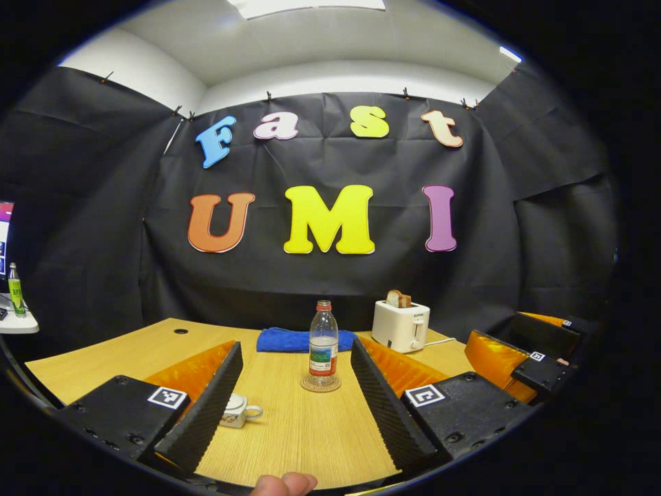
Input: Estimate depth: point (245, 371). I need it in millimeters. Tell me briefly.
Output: Close to 394 mm.
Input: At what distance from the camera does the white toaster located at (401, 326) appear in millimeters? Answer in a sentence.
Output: I'd estimate 534 mm.
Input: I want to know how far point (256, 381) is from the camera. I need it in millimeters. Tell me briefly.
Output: Maybe 360 mm.
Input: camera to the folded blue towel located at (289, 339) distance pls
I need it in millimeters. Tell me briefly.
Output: About 595 mm from the camera.
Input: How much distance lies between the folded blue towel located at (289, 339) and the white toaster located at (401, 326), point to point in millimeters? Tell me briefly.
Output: Somewhere around 329 mm.
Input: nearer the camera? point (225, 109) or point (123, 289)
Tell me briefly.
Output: Point (123, 289), it seems.
